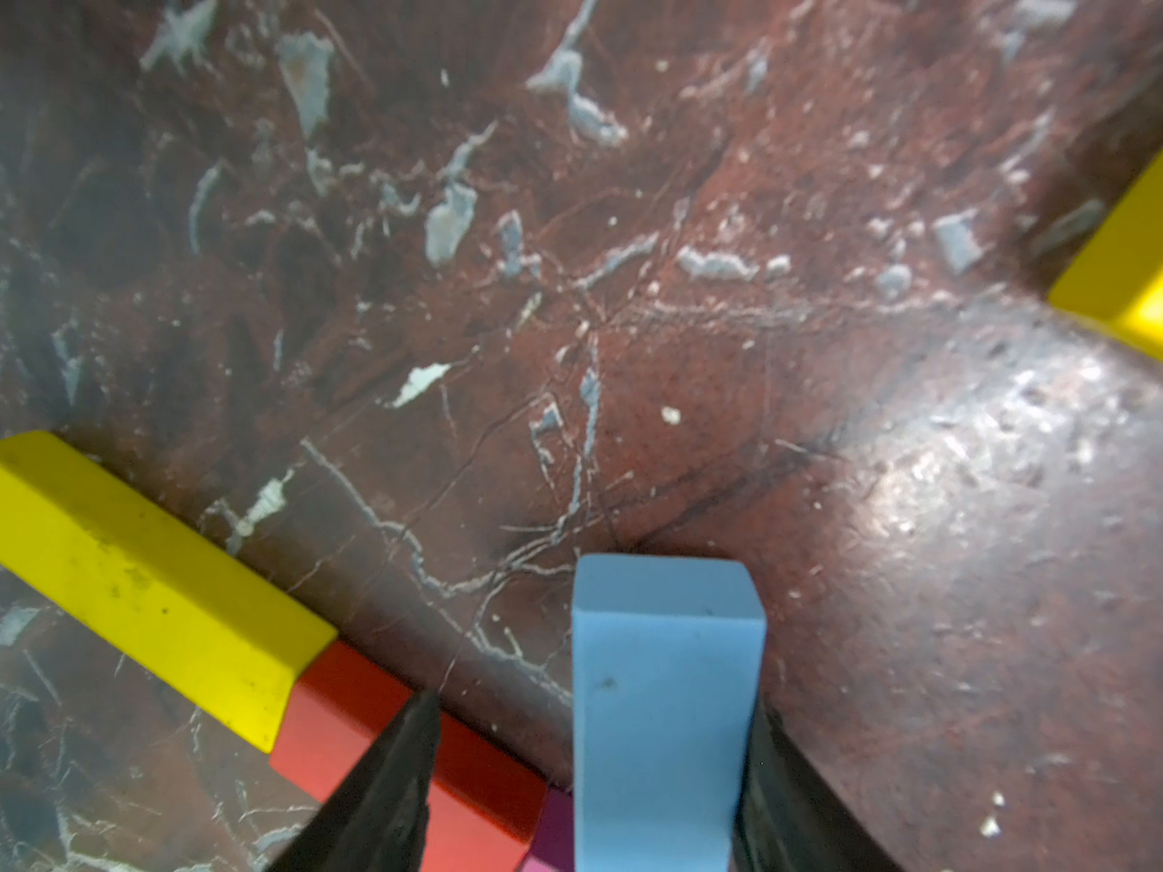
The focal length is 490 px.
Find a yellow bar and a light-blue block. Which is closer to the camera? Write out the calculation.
Yellow bar: pixel (141, 579), depth ≈ 10.8 cm
Light-blue block: pixel (669, 615), depth ≈ 7.3 cm
Compare the depths: 7.3 < 10.8
Closer to the camera: light-blue block
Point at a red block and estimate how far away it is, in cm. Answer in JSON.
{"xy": [344, 697], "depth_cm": 10.8}
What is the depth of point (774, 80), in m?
0.065
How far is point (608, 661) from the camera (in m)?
0.076
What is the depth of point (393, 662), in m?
0.117
